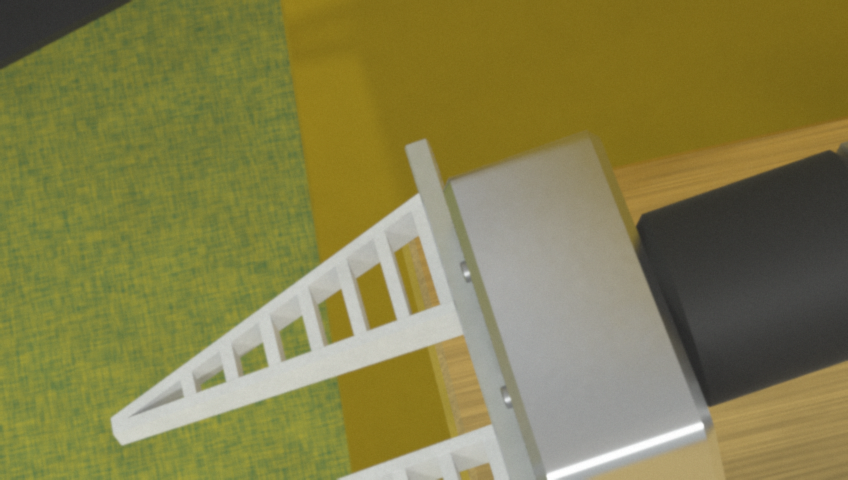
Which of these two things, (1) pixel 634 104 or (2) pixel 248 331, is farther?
(1) pixel 634 104

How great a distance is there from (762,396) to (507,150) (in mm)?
434

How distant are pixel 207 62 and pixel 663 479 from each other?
4.221ft

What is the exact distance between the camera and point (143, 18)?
1656mm

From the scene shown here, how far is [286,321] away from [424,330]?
0.036 m

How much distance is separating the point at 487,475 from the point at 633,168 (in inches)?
4.18

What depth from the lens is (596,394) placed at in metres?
0.385

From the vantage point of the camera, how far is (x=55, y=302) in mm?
1536

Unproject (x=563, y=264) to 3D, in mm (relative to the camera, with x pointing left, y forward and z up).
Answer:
(-30, 405, -5)

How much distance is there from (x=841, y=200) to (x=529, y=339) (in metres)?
0.073

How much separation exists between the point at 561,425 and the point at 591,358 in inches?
0.65

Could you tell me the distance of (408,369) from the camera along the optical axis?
1.176 m

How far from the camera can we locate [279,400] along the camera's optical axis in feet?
4.906

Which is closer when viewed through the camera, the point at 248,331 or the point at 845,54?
the point at 248,331

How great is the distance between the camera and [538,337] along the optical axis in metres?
0.396

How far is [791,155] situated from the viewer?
0.558m

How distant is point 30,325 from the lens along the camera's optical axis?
152.7 centimetres

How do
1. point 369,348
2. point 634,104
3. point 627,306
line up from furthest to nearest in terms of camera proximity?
point 634,104 > point 369,348 > point 627,306

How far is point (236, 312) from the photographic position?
1530mm

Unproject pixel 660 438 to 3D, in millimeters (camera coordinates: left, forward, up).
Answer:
(-48, 378, -40)

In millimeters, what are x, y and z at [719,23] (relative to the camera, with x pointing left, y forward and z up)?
(-140, 882, 103)

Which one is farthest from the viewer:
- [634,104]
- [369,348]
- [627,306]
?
[634,104]
